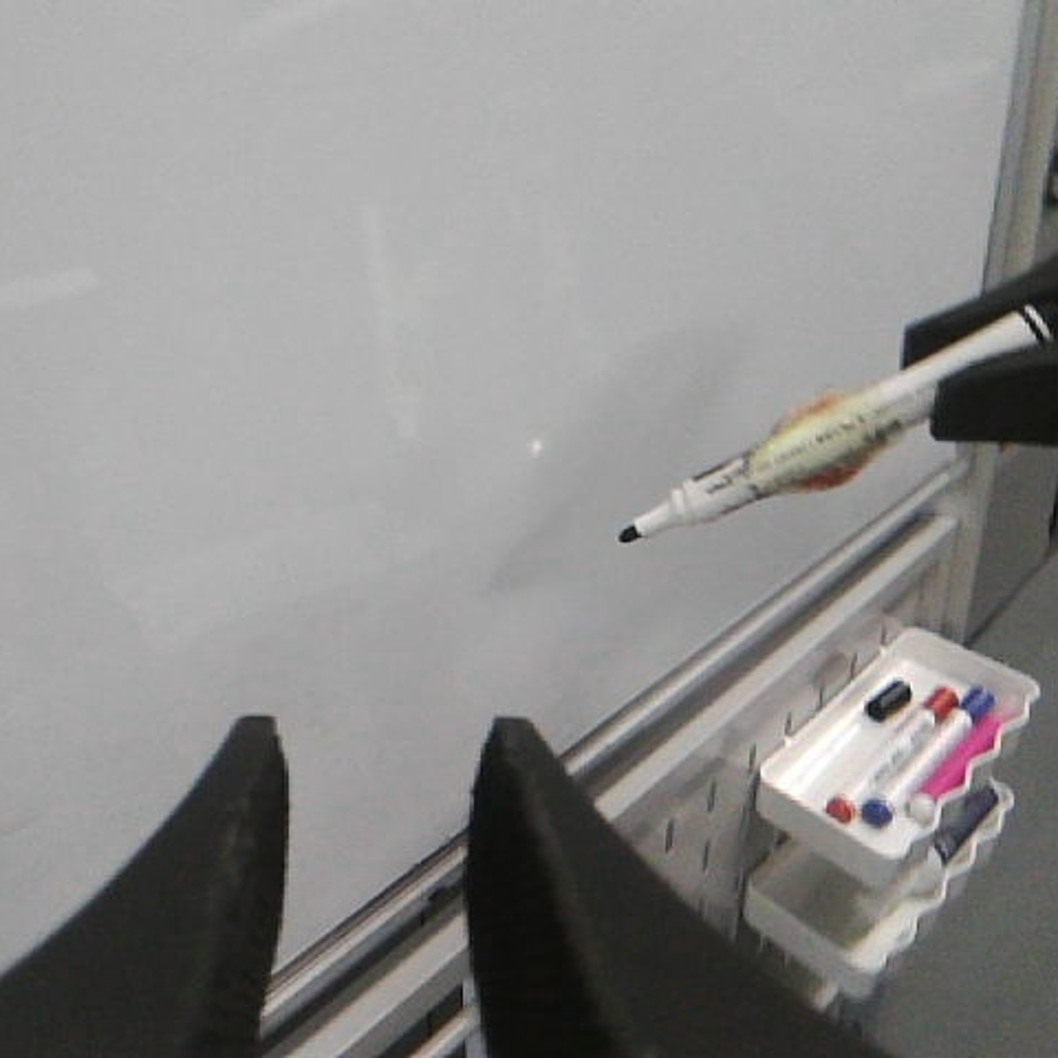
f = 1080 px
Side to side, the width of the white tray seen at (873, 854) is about 9.3cm.
